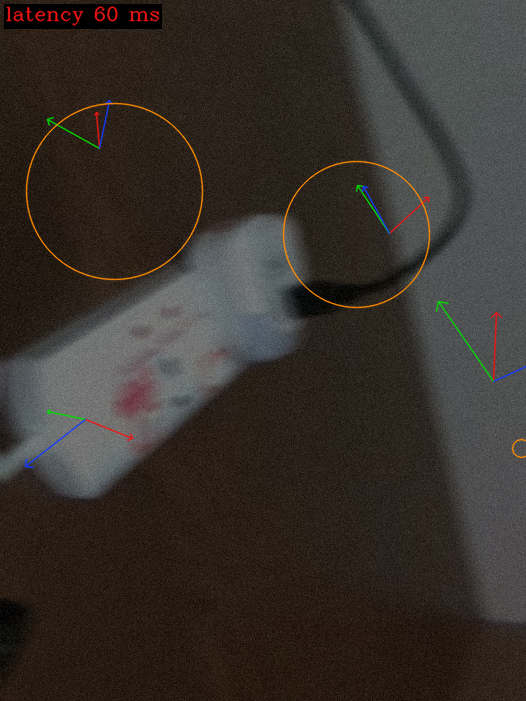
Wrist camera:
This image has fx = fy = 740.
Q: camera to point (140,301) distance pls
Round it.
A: 33 cm.
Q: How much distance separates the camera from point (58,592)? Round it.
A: 32 cm.
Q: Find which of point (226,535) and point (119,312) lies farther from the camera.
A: Point (226,535).
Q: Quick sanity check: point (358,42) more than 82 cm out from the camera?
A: No.
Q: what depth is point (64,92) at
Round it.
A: 32 cm.
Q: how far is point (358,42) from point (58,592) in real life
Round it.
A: 47 cm.
